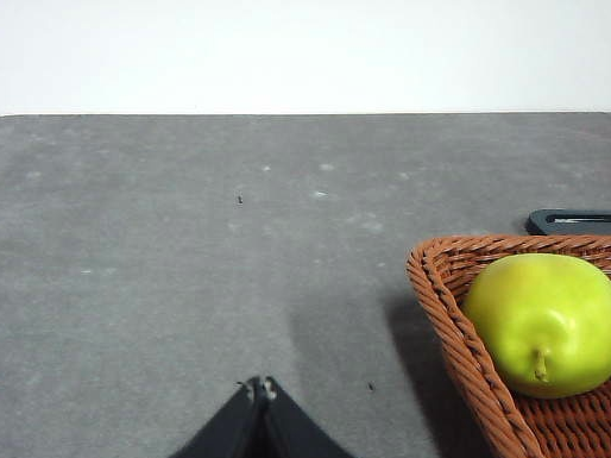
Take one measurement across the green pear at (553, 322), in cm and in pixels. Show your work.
Real span ≈ 7.1 cm
Edges: (511, 254), (593, 388)
Apparent span = √((593 - 511)² + (388 - 254)²) = 157 px
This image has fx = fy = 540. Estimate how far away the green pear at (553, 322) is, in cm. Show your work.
Depth = focal length · real span / apparent span = 540 · 7.1 / 157 = 24.4 cm
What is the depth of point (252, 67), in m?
0.69
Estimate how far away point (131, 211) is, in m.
0.48
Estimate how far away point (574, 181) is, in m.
0.55
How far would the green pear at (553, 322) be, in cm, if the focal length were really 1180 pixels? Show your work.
Depth = focal length · real span / apparent span = 1180 · 7.1 / 157 = 53.4 cm
